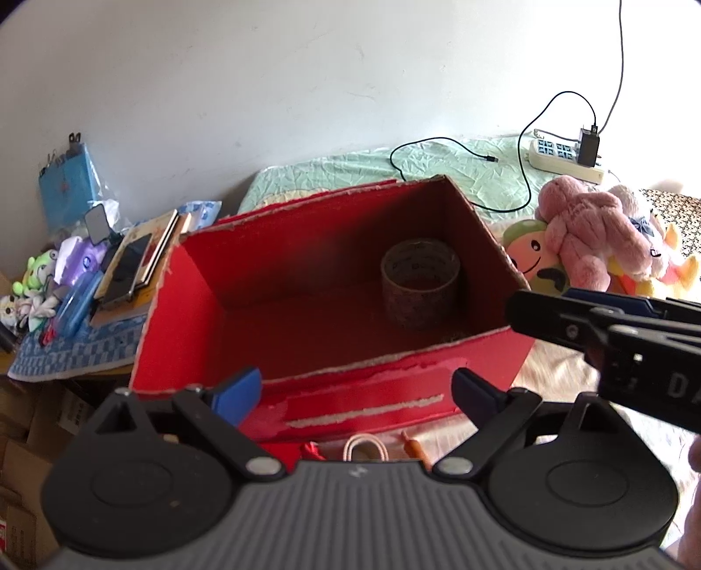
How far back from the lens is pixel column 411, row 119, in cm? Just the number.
62.2

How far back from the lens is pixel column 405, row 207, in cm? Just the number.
32.9

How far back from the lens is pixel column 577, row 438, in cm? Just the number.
6.1

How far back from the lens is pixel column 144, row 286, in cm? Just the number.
45.5

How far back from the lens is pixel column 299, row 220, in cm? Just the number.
31.9

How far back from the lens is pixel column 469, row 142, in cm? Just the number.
63.6

